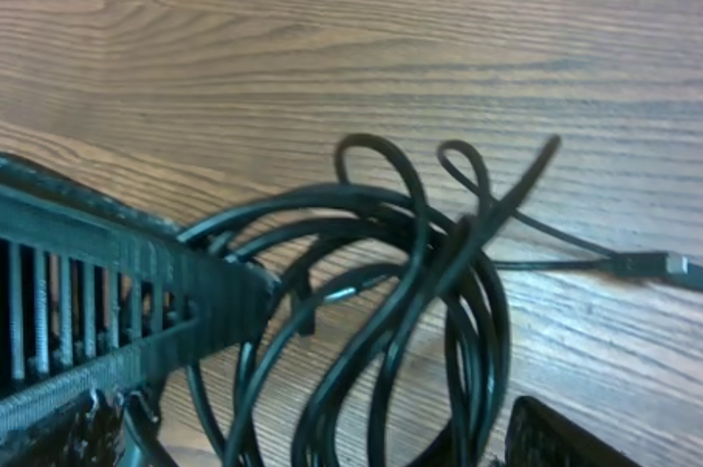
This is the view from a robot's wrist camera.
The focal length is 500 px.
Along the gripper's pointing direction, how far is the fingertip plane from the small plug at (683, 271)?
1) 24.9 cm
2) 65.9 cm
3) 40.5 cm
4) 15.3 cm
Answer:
4)
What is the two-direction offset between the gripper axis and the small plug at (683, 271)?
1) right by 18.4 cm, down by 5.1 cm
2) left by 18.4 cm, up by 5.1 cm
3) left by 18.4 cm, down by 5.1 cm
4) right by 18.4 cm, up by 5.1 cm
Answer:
1)
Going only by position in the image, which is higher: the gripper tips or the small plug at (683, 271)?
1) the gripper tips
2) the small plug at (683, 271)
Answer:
2)
